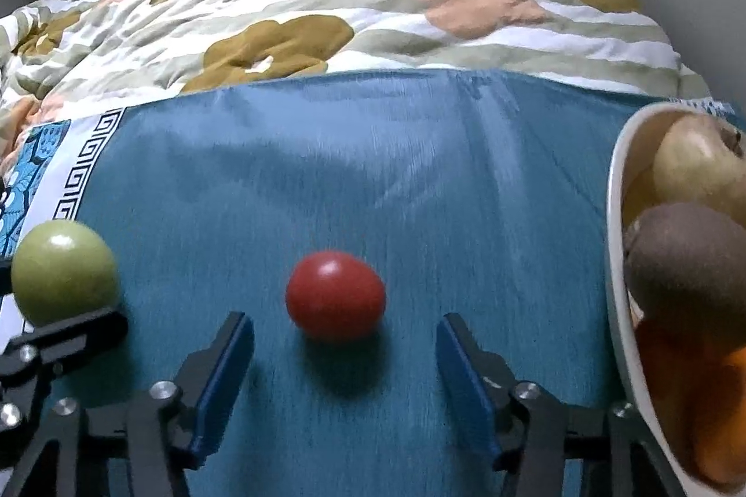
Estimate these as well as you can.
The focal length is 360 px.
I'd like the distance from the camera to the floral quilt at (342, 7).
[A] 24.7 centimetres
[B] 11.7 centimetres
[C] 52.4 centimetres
C
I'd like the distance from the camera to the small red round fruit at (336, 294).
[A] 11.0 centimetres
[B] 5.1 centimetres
A
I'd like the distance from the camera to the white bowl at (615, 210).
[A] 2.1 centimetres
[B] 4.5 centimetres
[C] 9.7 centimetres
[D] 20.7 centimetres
C
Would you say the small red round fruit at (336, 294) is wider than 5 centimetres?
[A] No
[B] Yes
A
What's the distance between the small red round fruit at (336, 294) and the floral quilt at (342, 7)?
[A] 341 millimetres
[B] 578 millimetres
B
